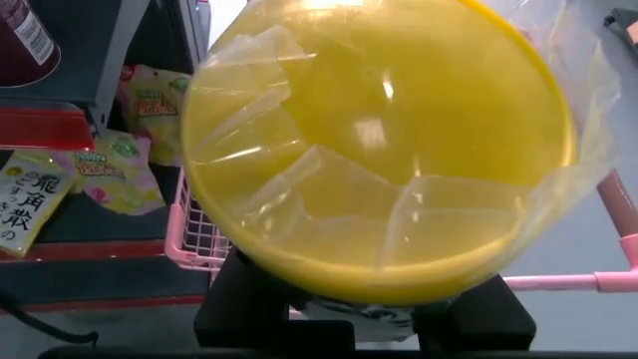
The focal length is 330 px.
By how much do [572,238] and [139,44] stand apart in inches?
71.51

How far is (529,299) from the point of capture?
1.32 metres

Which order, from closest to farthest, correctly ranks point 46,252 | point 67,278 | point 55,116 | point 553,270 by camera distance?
point 55,116, point 46,252, point 67,278, point 553,270

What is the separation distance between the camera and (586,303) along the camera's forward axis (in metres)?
1.39

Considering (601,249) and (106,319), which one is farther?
(601,249)

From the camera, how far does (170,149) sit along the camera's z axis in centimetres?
65.3

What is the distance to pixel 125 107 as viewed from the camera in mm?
611

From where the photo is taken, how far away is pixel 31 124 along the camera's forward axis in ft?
0.91

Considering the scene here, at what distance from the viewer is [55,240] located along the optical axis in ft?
1.98

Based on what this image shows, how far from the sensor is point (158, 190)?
60.8 cm

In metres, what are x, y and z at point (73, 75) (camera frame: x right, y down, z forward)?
(-0.212, -0.092, 0.283)

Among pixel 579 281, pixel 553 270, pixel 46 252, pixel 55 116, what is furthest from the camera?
pixel 553 270

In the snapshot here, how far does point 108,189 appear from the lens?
1.898 ft

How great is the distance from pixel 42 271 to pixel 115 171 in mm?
633

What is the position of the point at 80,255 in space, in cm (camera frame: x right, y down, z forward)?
(-45.3, 13.9, 62.4)

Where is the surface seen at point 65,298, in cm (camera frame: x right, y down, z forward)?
(-69.6, 31.8, 90.4)

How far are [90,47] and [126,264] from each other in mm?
829

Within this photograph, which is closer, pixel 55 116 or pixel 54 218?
pixel 55 116

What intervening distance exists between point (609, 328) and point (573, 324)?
0.16 metres

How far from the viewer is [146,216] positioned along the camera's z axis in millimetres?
648

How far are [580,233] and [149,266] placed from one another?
1.80 m

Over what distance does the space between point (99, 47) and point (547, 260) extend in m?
1.72
